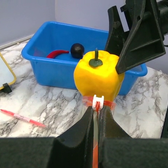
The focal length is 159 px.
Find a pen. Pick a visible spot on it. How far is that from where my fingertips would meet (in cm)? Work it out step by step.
Where the fingertips would meet: pixel (98, 109), depth ≈ 14.9 cm
Pen: pixel (22, 118), depth ≈ 42.9 cm
Ahead = object depth - fingertip depth = 42.9 - 14.9 = 28.0 cm
Right of the fingertips ≈ -21.9 cm
Down from the fingertips ≈ 5.8 cm
Straight-line distance = √(ahead² + right² + down²) = √(28.0² + (-21.9)² + 5.8²) = 36.0 cm
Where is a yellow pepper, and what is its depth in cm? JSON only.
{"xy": [97, 78], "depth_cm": 22.1}
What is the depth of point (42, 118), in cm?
44.8
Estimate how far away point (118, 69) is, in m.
0.226
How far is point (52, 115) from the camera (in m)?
0.463
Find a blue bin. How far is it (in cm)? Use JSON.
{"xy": [56, 75], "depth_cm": 50.3}
